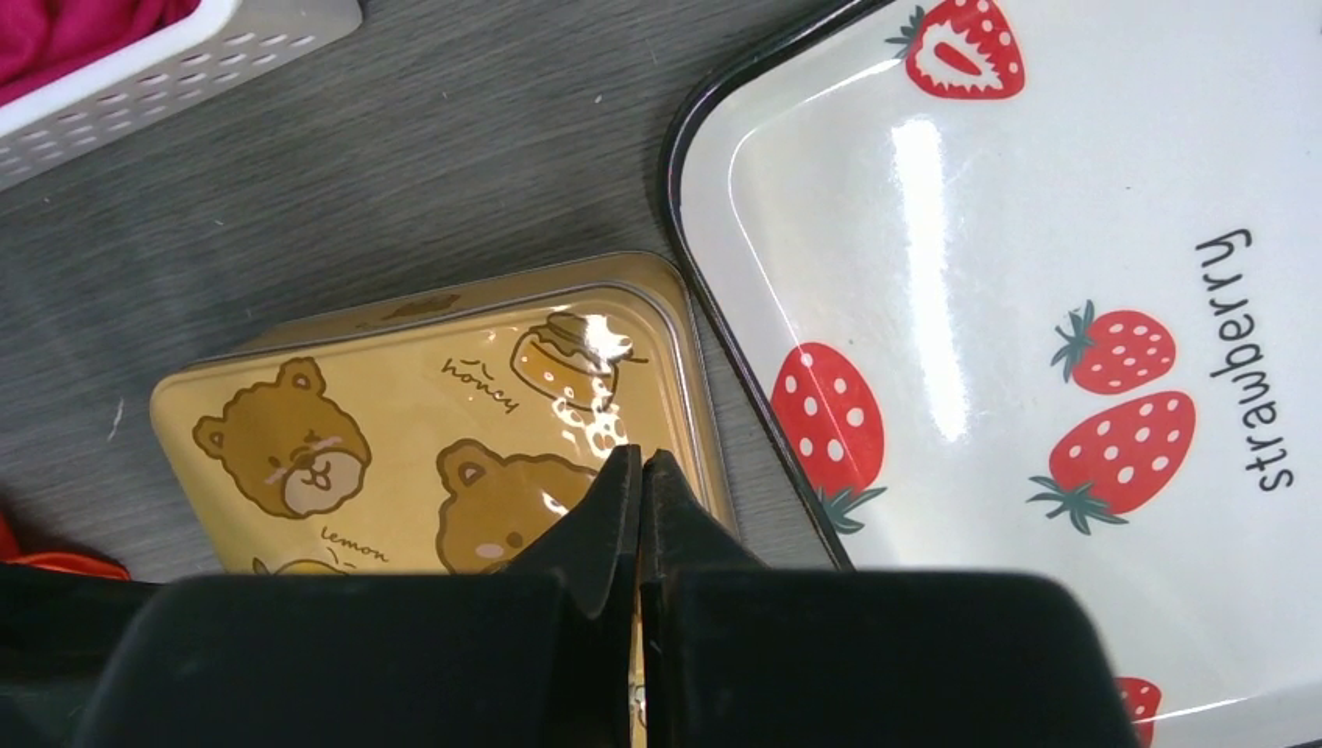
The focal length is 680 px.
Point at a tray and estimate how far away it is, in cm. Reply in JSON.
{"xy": [993, 194], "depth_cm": 22.5}
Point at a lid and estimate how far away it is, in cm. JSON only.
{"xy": [382, 451], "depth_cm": 21.6}
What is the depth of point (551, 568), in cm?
8.3
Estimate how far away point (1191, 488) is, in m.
0.258
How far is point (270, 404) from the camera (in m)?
0.210
